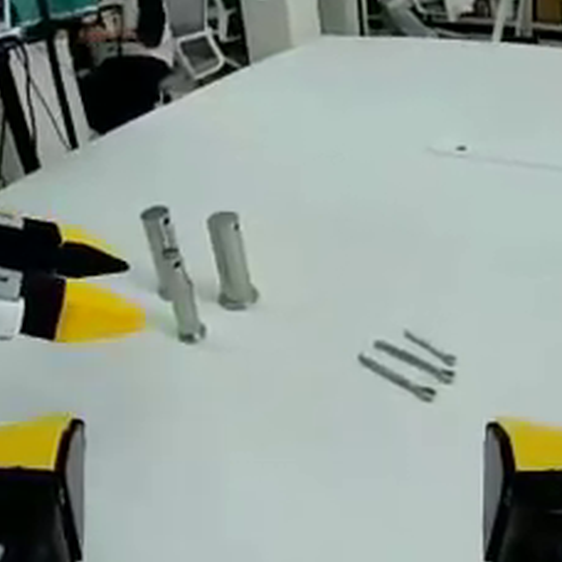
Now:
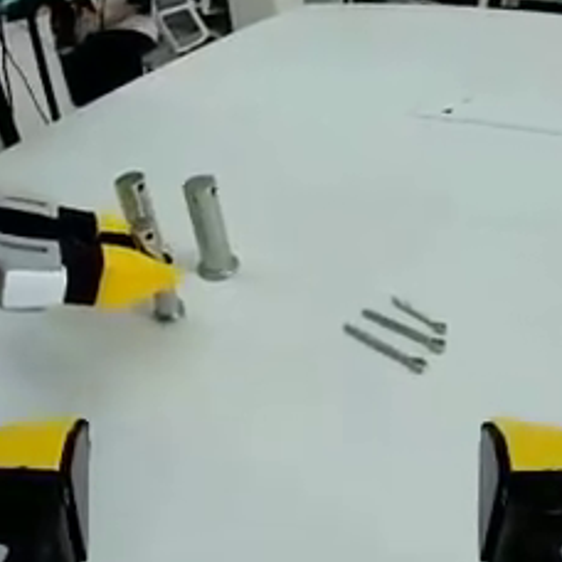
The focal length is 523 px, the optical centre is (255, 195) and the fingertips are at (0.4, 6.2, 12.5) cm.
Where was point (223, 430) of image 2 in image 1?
[238, 451]
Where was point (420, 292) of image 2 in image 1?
[432, 326]
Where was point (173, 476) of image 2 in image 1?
[187, 494]
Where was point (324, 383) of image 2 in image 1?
[336, 411]
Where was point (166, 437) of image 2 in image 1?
[181, 456]
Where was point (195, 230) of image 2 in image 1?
[218, 262]
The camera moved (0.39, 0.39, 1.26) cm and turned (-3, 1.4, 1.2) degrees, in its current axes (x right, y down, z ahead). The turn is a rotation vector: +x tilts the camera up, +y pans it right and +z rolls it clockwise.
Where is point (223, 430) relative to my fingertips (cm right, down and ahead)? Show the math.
Match in image 1: (238, 451)
Lens distortion: too large to triangulate
Depth ≈ 22.5 cm
Right of the camera ≈ -1.5 cm
Down from the camera ≈ 10.9 cm
Offset = (right, down, depth) − fingertips = (-1.5, 10.9, 22.5) − (0.4, 6.2, 12.5) = (-1.9, 4.7, 10.0) cm
Between the fingers? no
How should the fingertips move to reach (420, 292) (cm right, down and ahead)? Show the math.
Match in image 1: (432, 326)
Lens distortion: too large to triangulate
Depth ≈ 28.7 cm
Right of the camera ≈ 9.5 cm
Down from the camera ≈ 5.6 cm
Offset = (right, down, depth) − fingertips = (9.5, 5.6, 28.7) − (0.4, 6.2, 12.5) = (9.1, -0.6, 16.2) cm
Between the fingers? no
